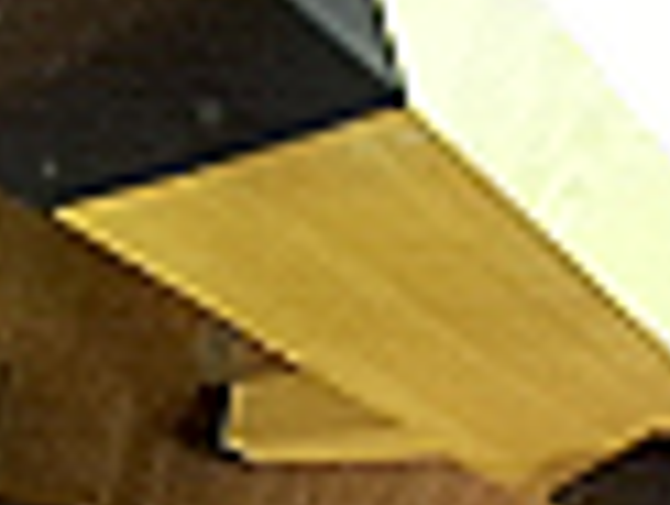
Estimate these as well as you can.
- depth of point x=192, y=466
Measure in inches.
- about 47.1 inches
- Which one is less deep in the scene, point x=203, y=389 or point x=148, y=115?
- point x=148, y=115
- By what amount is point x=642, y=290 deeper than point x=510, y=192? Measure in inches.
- about 1.9 inches
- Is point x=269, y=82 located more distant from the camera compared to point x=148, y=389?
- nope
